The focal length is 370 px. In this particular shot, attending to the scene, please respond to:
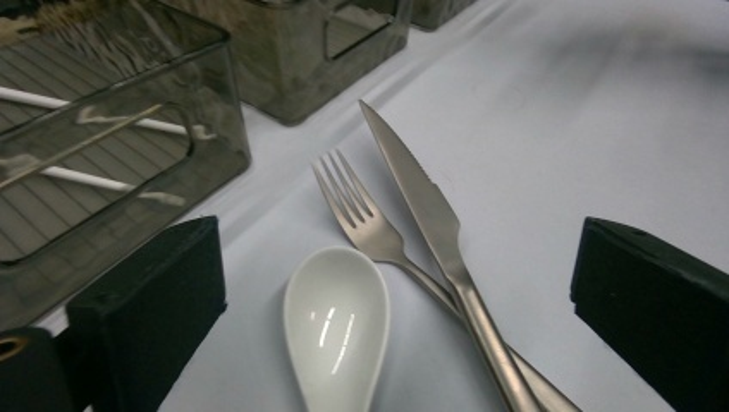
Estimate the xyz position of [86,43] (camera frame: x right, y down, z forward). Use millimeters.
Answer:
(-200, -117, 267)

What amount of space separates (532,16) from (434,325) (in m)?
0.35

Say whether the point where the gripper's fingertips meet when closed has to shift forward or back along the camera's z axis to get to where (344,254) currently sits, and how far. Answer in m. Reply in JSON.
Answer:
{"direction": "forward", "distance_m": 0.046}

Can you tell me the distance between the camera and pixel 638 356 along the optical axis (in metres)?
0.07

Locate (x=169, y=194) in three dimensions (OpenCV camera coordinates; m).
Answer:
(-0.093, -0.005, 0.178)

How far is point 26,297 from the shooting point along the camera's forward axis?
14.3 centimetres

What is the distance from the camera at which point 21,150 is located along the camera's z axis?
0.12 metres

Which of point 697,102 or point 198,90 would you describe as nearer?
point 198,90

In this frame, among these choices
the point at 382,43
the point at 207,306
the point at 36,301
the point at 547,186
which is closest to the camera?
the point at 207,306

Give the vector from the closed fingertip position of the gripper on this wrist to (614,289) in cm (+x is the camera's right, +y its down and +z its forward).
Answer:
(4.2, 1.0, -3.7)

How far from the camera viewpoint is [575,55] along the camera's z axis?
328 mm

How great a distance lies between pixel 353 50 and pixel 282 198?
11.9 centimetres

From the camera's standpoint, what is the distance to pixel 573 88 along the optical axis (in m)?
0.29

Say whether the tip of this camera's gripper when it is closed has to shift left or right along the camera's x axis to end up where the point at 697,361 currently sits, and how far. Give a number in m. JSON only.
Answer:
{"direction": "right", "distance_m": 0.046}

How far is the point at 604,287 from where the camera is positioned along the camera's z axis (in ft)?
0.26

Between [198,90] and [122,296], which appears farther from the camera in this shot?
[198,90]

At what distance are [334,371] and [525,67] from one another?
0.928 feet

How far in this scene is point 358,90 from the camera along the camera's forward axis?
27.5 cm

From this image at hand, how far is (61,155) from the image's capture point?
12.9cm

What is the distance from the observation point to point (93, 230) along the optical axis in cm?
15.3

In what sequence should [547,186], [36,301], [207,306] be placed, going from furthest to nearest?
[547,186], [36,301], [207,306]

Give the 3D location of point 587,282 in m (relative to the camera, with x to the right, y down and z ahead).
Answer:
(0.050, 0.017, 0.083)

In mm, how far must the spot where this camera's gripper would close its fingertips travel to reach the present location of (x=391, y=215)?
90

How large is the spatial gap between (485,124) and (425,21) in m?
0.14

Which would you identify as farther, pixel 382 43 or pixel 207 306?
pixel 382 43

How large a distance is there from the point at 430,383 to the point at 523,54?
11.49 inches

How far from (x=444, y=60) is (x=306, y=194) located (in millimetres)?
181
